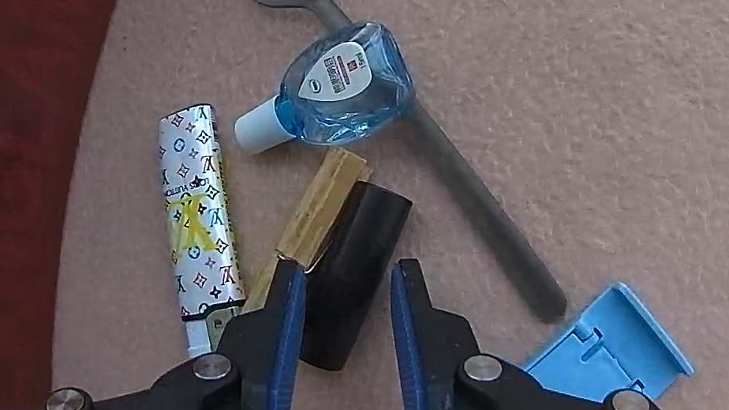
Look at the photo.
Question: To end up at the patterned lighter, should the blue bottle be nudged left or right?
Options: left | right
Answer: left

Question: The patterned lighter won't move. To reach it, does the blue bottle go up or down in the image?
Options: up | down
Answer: down

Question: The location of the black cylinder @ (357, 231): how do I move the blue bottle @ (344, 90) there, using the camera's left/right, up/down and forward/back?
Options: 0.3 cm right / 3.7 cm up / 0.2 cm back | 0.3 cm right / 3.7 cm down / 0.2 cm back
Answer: 0.3 cm right / 3.7 cm down / 0.2 cm back

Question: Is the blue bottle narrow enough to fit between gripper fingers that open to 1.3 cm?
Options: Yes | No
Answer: No

